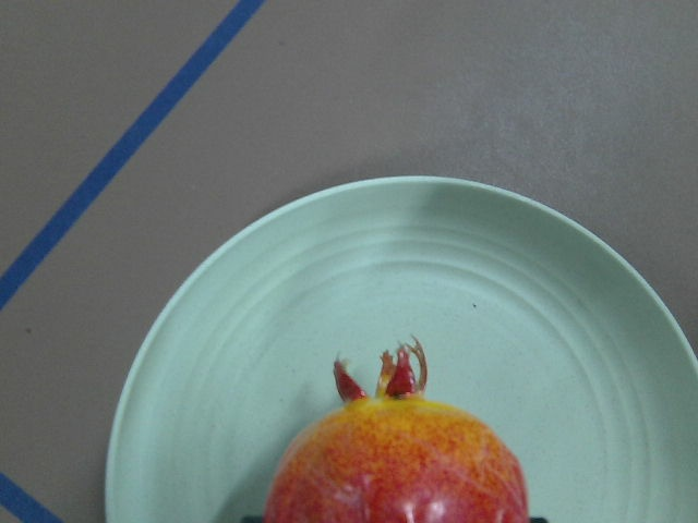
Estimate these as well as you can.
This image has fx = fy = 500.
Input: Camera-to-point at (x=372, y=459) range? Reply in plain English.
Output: 145 millimeters.
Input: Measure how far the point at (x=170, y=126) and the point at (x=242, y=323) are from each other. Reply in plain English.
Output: Straight line: 101 millimeters.
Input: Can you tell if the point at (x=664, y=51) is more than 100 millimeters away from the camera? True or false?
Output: True.
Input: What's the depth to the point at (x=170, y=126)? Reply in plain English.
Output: About 235 millimeters from the camera.
